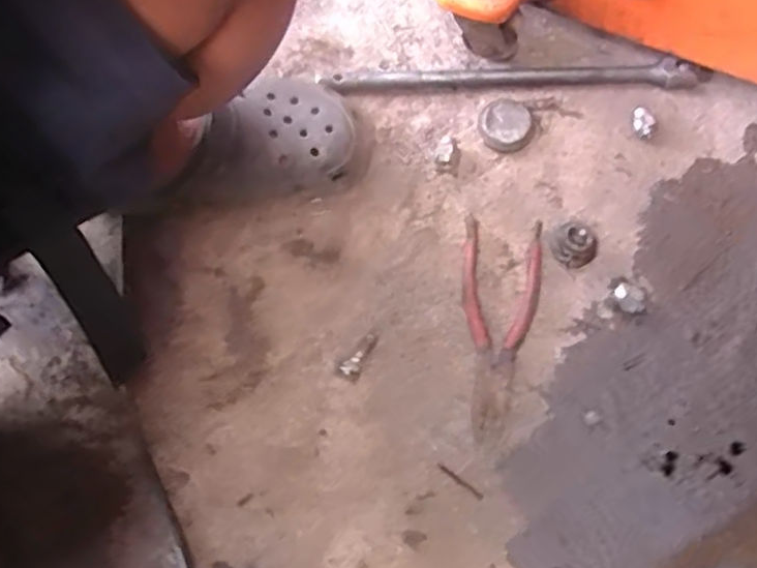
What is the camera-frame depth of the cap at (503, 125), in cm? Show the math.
Edges: (477, 123), (537, 123)
True size across the line of sight: about 5.7 cm
Size in the image = 537 - 477 = 60 px
Focal length: about 710 px
Depth = focal length * true size / size in the image = 710 * 5.7 / 60 = 67.5 cm
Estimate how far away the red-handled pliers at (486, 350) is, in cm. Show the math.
Edges: (538, 221), (479, 442)
True size across the line of sight: about 19.3 cm
Size in the image = sqrt((538 - 479)^2 + (442 - 221)^2) = 229 px
Depth = focal length * true size / size in the image = 710 * 19.3 / 229 = 59.8 cm
